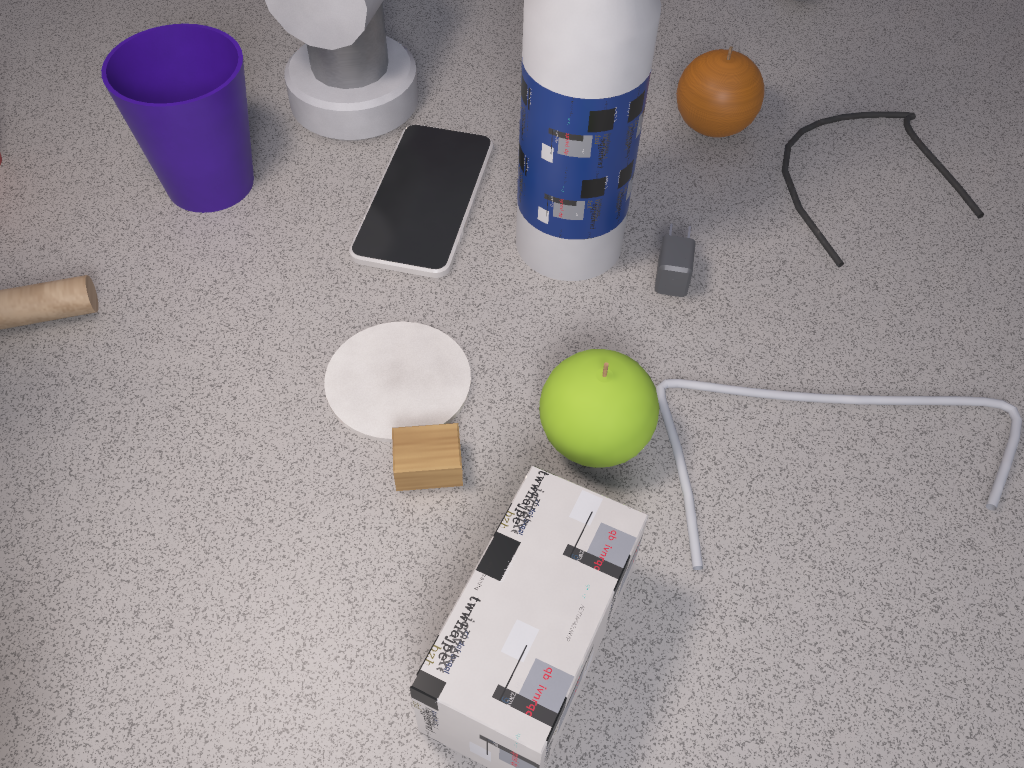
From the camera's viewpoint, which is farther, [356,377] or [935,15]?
[935,15]

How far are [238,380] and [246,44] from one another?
0.362 meters

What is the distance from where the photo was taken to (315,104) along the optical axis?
695 mm

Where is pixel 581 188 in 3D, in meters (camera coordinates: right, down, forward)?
(0.043, -0.121, 0.570)

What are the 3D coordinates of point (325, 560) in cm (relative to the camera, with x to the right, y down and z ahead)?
(-10.3, 9.8, 51.0)

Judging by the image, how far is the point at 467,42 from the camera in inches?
31.53

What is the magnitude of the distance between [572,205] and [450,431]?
0.542 ft

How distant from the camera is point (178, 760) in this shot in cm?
44.7

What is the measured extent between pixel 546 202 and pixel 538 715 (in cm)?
32.1

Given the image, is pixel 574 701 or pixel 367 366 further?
pixel 367 366

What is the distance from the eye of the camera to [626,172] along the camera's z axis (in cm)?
57.7

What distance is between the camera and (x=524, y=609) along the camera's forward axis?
42.3 cm

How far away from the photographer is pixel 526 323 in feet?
2.016

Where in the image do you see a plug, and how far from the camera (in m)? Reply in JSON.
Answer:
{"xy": [675, 265], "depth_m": 0.610}

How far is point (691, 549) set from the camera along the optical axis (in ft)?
1.688

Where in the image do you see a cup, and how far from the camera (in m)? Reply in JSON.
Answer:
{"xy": [192, 130], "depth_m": 0.601}

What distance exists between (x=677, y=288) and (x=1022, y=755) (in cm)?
33.0

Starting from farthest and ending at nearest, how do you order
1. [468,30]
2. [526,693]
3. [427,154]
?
1. [468,30]
2. [427,154]
3. [526,693]

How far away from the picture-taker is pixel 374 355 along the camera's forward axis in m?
0.591
